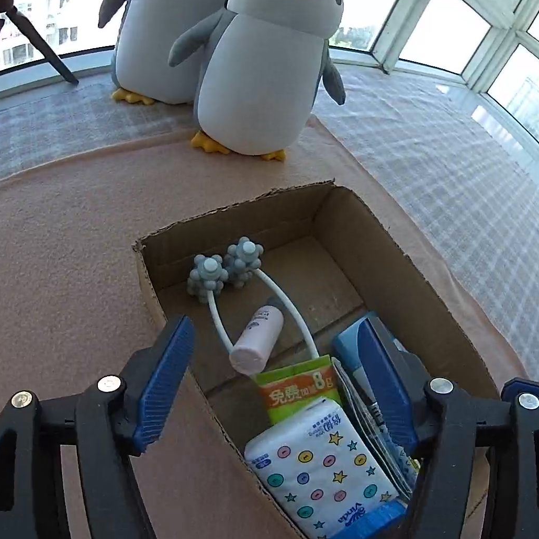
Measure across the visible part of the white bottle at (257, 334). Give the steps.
Real size ≈ 1.9 cm
Opposite edges: (245, 328), (275, 343)
Size in the image = √((275 - 245)² + (343 - 328)²) = 34 px
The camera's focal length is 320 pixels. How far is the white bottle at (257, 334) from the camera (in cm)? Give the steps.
Depth = focal length × real size / size in the image = 320 × 1.9 / 34 = 17.9 cm
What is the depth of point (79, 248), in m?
0.219
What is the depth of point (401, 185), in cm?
40.9
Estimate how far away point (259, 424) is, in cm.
18.4
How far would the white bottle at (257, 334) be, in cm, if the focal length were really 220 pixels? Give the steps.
Depth = focal length × real size / size in the image = 220 × 1.9 / 34 = 12.3 cm
